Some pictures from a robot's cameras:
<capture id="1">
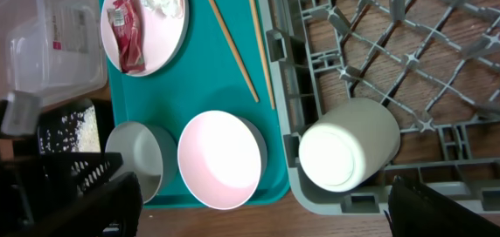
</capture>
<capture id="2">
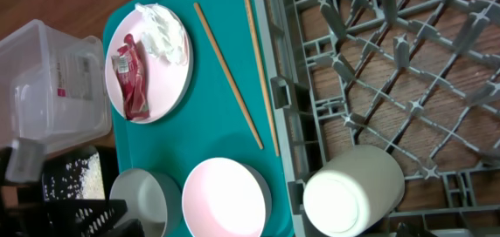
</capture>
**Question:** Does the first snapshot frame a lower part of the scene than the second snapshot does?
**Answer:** yes

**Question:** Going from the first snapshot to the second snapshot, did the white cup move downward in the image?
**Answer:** yes

